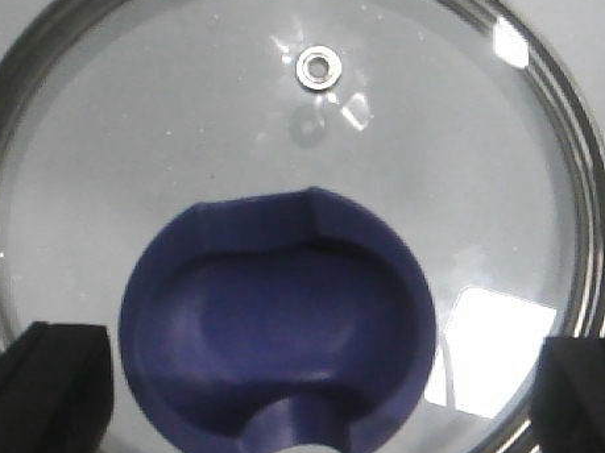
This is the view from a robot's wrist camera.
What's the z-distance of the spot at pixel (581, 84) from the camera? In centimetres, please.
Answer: 16.9cm.
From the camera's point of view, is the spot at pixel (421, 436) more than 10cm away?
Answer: yes
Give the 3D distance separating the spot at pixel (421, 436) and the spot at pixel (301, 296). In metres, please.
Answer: That's roughly 0.084m.
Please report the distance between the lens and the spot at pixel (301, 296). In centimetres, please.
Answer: Maybe 13.2cm.
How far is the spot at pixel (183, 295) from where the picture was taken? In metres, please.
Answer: 0.129m.
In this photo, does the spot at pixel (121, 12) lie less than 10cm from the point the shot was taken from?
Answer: no
